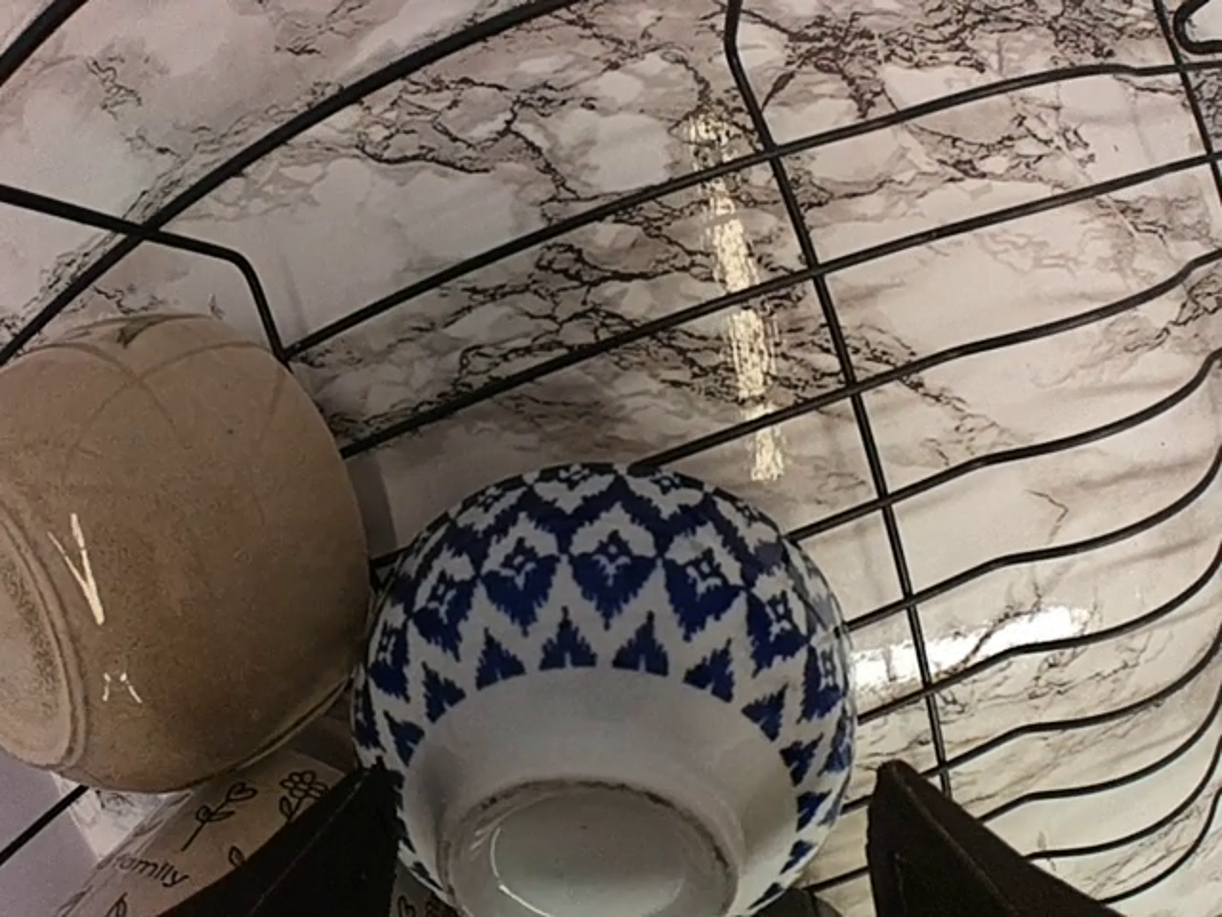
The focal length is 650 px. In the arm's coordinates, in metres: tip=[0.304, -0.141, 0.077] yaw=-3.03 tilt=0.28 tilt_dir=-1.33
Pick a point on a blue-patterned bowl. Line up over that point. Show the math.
Blue-patterned bowl: pixel (604, 698)
Going straight down, the gripper lands at: (629, 806)
Gap right in the picture ~ -0.004 m
Gap up in the picture ~ 0.020 m
Picture right, in the arm's axes = (cos(yaw), sin(yaw)) = (cos(-3.03), sin(-3.03)) = (-0.994, -0.111)
Picture up, in the arm's axes = (-sin(yaw), cos(yaw)) = (0.111, -0.994)
Move = gap right * picture right + gap up * picture up = -0.004 * (-0.994, -0.111) + 0.020 * (0.111, -0.994) = (0.006, -0.019) m
New position = tip + move = (0.304, -0.141) + (0.006, -0.019) = (0.310, -0.160) m
Distance to move = sqrt(0.006**2 + (-0.019)**2) = 0.01992 m
Lined up before moving (within 0.02 m)? 0.01992 < 0.02, so yes
